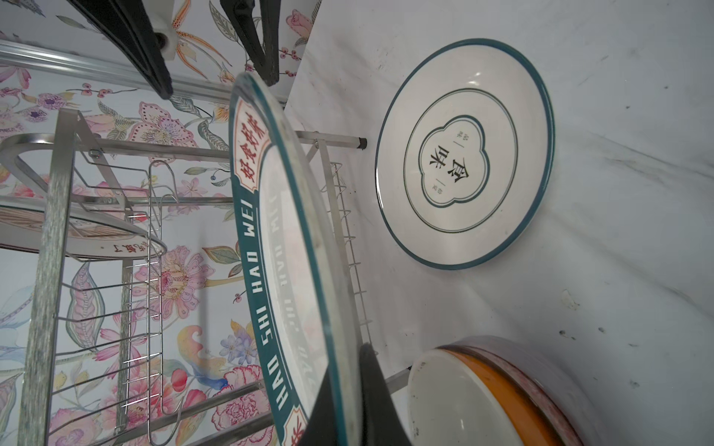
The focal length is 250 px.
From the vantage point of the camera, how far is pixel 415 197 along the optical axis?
0.31m

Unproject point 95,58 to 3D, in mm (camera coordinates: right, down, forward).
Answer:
(-608, -348, 590)

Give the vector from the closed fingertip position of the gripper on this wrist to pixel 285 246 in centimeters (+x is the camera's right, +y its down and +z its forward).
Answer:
(-4.5, -3.2, 7.3)

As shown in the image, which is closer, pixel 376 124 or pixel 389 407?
pixel 389 407

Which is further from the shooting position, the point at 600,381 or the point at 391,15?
the point at 391,15

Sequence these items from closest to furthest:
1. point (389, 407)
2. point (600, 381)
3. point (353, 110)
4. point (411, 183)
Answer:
1. point (389, 407)
2. point (600, 381)
3. point (411, 183)
4. point (353, 110)

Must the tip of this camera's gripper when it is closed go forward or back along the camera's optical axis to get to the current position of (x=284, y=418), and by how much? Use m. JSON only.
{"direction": "forward", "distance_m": 0.076}

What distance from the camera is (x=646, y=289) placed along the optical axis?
151 mm

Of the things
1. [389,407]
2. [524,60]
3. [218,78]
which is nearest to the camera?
[389,407]

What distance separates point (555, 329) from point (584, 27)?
0.20m

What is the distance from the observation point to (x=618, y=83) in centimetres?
15.7

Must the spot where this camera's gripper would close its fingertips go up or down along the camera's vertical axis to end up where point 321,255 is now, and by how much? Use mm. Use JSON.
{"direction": "up", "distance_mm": 41}

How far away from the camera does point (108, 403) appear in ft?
1.47

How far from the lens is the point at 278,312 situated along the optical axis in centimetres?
20.0

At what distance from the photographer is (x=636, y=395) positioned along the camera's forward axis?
15.5 centimetres

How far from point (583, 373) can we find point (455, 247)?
125 mm

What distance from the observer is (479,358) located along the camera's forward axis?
0.15m

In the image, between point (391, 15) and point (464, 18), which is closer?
point (464, 18)

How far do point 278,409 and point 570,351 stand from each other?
0.21 metres

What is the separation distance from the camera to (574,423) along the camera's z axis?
0.14 m

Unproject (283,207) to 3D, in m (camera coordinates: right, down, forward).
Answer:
(-0.043, -0.005, 0.154)

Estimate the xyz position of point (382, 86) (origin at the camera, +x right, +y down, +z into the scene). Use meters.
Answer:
(0.041, -0.172, 0.357)

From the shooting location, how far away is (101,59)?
596mm

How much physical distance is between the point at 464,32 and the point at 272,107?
25.3cm

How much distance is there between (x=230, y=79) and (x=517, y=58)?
747 millimetres

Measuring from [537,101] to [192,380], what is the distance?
695 millimetres

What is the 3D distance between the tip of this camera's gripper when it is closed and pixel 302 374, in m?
0.09
